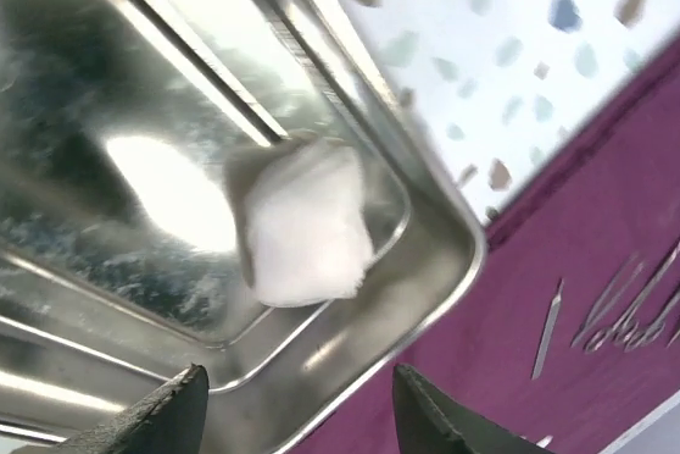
Depth-wise, along the approach, the steel tray near (53,142) lies in front of the fingers by 0.048 m.
The TCP must translate sideways to align with the steel tray near (53,142), by 0.074 m to the left.
